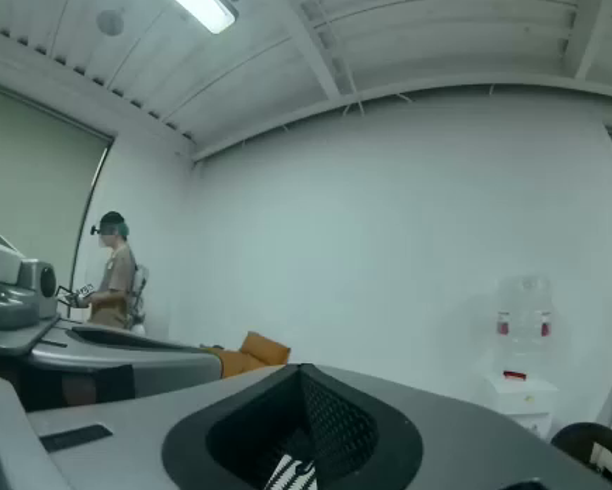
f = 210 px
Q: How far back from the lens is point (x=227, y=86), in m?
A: Roughly 1.555 meters.
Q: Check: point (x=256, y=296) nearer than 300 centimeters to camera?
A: Yes.
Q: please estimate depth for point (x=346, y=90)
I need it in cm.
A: Roughly 144.2 centimeters.
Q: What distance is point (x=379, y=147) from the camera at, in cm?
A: Roughly 142.9 centimeters.
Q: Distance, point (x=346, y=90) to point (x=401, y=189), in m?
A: Roughly 0.899 meters.
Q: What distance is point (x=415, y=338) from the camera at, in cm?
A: Roughly 103.4 centimeters.
